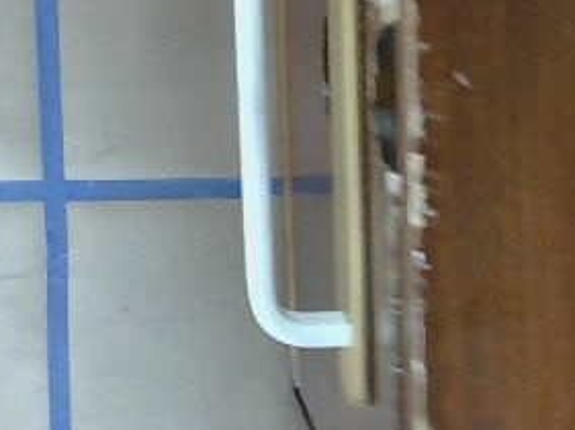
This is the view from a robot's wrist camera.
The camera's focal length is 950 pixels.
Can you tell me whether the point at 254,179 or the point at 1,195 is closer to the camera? point at 254,179
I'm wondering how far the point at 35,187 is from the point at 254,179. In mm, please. 173
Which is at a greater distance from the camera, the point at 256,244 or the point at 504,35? point at 256,244
